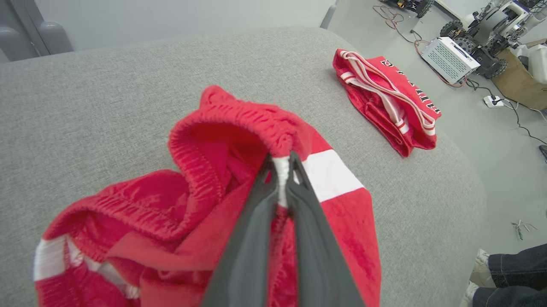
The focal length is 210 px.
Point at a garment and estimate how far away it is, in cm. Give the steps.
Location: (388, 98)
Edge pixels: (340, 49), (434, 147)
Apparent span = √((434 - 340)² + (147 - 49)²) = 136 px
Physical span ≈ 18.7 cm
Depth = focal length · physical span / apparent span = 210 · 18.7 / 136 = 28.9 cm
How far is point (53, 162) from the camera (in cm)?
14.6
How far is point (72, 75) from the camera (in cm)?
19.8
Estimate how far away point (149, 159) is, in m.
0.170
